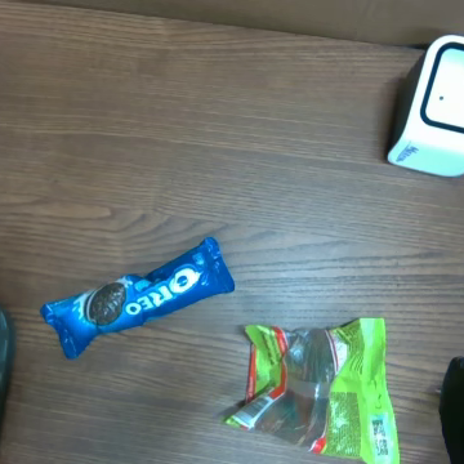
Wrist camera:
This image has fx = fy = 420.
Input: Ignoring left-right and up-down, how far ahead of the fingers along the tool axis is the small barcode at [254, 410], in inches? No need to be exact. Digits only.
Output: 8
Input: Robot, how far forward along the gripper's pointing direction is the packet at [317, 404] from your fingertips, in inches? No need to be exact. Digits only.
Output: 8
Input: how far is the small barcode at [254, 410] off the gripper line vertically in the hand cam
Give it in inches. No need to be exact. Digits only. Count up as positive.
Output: -10
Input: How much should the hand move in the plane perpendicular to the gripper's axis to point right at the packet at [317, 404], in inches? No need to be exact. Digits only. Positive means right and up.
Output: 4, -9
